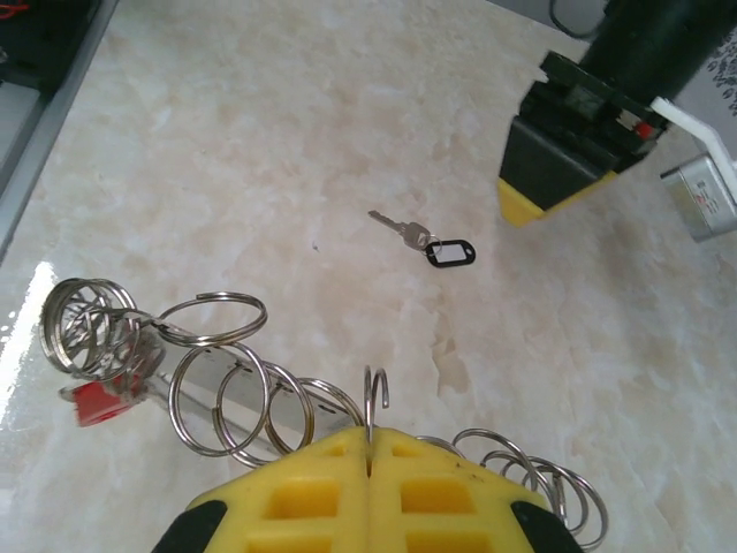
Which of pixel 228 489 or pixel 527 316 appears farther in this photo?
pixel 527 316

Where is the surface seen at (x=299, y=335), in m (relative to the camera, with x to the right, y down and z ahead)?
(-0.044, 0.035, 0.289)

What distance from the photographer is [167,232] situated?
0.947 feet

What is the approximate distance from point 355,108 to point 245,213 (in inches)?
6.21

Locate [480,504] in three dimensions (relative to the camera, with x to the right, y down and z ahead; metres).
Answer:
(0.016, 0.031, 0.064)

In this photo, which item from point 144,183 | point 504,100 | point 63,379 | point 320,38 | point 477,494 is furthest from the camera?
point 504,100

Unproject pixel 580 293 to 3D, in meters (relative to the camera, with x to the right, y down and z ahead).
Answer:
(0.188, 0.010, 0.400)

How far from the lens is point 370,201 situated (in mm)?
362

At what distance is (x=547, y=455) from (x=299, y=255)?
221 millimetres

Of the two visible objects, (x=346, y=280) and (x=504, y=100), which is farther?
(x=504, y=100)

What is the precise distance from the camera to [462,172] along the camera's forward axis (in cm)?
41.8

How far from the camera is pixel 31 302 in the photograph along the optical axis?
0.796 ft

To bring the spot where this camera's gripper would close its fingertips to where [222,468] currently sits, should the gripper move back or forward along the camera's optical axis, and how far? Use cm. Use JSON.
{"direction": "forward", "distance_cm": 14.6}

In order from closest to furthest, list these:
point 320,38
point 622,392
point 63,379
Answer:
point 63,379 → point 622,392 → point 320,38

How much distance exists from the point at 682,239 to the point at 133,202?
544 mm

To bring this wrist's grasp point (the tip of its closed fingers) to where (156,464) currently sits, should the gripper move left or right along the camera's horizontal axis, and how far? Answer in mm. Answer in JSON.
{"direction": "left", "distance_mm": 109}

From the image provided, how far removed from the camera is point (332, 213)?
342 millimetres

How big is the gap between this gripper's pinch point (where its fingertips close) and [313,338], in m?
0.201

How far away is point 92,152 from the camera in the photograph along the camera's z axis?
11.61 inches

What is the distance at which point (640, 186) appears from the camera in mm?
520

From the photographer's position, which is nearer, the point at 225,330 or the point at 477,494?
the point at 477,494

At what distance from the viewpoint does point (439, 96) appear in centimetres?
45.9

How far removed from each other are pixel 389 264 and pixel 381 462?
268mm

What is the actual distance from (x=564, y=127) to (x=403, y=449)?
23.0 cm

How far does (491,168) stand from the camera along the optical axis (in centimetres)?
43.5

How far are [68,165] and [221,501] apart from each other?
298mm

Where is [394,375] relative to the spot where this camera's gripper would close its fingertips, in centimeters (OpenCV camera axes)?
(1.6, 2.6, 20.6)
